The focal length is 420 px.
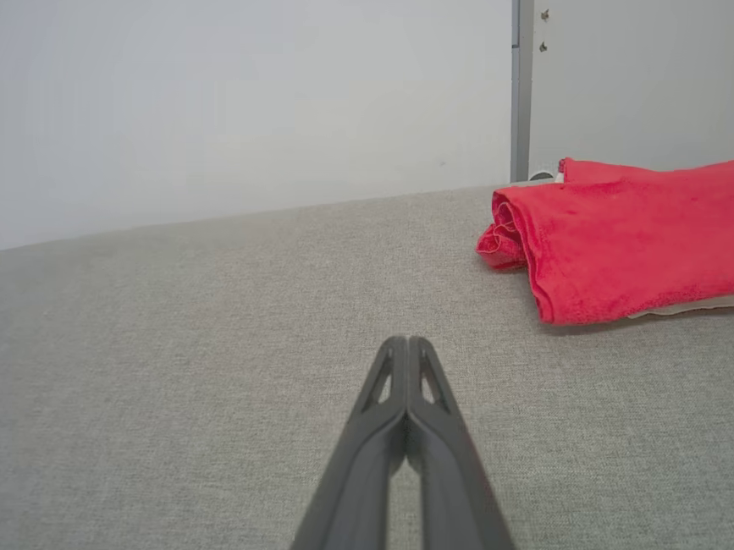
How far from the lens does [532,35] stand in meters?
0.575

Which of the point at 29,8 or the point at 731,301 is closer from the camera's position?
the point at 731,301

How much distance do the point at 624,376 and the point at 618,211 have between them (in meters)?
0.111

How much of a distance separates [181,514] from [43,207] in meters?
0.766

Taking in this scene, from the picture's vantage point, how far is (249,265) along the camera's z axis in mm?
349

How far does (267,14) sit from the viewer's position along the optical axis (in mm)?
550

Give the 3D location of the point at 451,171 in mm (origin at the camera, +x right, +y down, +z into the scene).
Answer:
(128, -157, 638)

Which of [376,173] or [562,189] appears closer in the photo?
[562,189]

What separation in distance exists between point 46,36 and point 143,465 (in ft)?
2.103

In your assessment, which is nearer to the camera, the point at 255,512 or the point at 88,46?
the point at 255,512

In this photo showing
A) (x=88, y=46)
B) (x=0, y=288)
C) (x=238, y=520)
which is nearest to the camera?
(x=238, y=520)

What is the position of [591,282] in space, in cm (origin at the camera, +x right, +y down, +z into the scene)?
(12.3, 0.3, 21.9)

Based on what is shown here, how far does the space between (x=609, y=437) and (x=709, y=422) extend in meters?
0.046

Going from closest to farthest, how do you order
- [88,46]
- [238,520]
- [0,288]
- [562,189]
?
1. [238,520]
2. [562,189]
3. [0,288]
4. [88,46]

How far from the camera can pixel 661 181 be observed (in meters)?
0.258

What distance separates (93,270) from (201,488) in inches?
11.70

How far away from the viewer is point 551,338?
223mm

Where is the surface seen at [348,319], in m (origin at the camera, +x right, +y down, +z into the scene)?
(-0.012, 0.028, 0.267)

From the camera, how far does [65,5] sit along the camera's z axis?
56.9 cm

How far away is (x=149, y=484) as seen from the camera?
0.667 feet

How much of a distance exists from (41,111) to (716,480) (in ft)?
2.834

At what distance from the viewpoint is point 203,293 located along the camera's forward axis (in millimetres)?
328

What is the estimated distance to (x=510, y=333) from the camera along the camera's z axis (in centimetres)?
23.2
